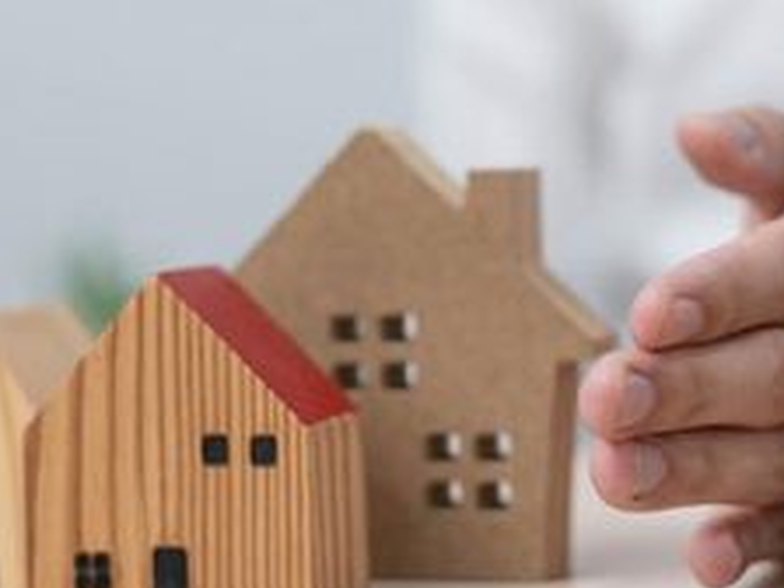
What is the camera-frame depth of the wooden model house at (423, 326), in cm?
82.9
